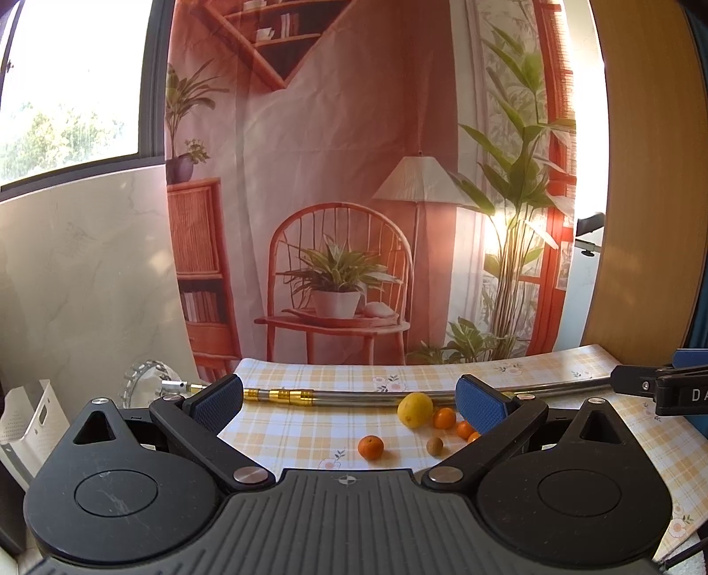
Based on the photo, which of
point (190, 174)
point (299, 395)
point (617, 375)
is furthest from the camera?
point (190, 174)

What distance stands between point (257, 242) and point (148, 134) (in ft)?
2.46

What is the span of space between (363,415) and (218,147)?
0.79 metres

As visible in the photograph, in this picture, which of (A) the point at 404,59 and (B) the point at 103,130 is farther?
(B) the point at 103,130

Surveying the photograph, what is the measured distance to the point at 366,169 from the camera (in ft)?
2.66

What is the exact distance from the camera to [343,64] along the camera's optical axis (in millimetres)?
709

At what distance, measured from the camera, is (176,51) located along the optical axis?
0.71 meters

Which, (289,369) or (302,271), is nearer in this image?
(289,369)

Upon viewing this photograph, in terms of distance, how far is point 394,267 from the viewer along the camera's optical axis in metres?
0.91

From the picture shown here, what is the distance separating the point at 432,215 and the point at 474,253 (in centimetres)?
15.9

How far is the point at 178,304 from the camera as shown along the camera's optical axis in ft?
3.92

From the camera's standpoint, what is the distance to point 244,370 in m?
0.68

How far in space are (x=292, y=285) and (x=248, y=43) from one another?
2.424 feet

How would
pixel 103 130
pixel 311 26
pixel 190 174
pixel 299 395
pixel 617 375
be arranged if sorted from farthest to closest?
pixel 103 130 → pixel 190 174 → pixel 311 26 → pixel 299 395 → pixel 617 375

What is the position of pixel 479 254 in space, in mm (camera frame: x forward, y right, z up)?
(863, 364, 124)

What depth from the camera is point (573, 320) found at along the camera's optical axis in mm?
946

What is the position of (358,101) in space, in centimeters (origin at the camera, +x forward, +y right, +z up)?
(74.5, 2.9, 50.8)

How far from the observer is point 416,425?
49.2 cm

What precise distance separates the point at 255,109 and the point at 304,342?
0.70 metres

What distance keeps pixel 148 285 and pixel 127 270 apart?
0.10 metres

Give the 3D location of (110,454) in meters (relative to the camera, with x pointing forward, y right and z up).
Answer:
(0.056, -0.055, -0.036)

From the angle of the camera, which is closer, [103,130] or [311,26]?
[311,26]

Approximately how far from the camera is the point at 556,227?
2.628 feet
